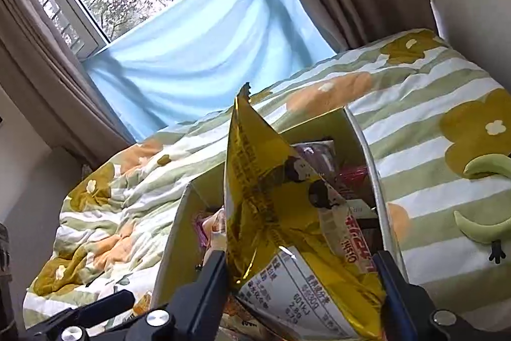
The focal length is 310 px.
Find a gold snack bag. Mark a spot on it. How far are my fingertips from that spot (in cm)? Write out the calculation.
Where the fingertips would meet: at (298, 263), depth ≈ 12.9 cm
Gold snack bag: at (301, 269), depth ≈ 9.8 cm
Ahead = object depth − fingertip depth = 9.8 − 12.9 = -3.1 cm
Right of the fingertips ≈ 0.1 cm
Down from the fingertips ≈ -0.7 cm
Total distance = √(ahead² + right² + down²) = √((-3.1)² + 0.1² + (-0.7)²) = 3.2 cm
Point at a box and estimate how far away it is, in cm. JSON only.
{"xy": [182, 255], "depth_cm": 33.5}
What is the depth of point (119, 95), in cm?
142.9
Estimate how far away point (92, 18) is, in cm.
116.0
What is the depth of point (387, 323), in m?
0.088
